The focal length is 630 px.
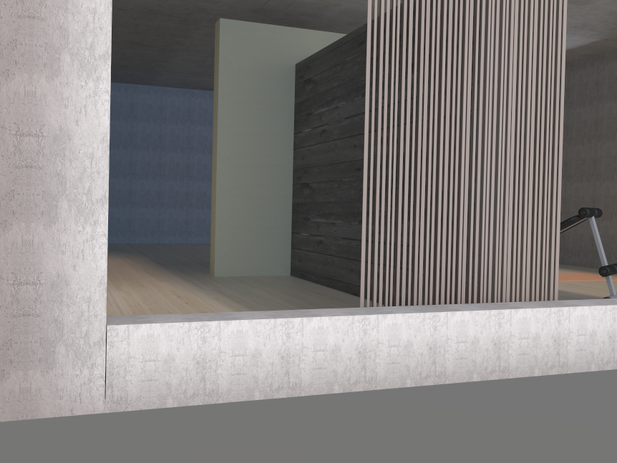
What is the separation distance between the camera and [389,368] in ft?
8.71

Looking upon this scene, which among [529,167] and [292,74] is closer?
[529,167]

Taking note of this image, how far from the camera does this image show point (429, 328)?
272 centimetres

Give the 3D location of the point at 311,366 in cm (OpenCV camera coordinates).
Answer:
(1, 53, 252)

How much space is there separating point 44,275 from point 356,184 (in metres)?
3.27

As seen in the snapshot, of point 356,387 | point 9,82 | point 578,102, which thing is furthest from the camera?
point 578,102

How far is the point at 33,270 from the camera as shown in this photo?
2.12m

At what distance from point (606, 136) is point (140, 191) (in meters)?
7.31

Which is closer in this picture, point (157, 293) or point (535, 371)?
point (535, 371)

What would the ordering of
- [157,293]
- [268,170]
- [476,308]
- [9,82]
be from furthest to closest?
[268,170] → [157,293] → [476,308] → [9,82]

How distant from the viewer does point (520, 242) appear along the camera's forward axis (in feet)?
10.3

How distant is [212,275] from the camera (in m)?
6.25

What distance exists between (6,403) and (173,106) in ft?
31.4

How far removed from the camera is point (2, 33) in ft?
6.73

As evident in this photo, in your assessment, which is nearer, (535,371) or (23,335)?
(23,335)

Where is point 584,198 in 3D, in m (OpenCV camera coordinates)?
(3.63, -0.44, 8.48)

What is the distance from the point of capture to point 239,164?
6229mm

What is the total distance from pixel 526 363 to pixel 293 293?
250 centimetres

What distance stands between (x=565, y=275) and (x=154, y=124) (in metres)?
7.15

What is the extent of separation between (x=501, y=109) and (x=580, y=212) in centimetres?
237

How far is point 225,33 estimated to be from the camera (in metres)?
6.12

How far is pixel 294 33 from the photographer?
251 inches

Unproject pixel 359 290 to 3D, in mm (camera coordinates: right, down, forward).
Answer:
(402, 461, 5022)
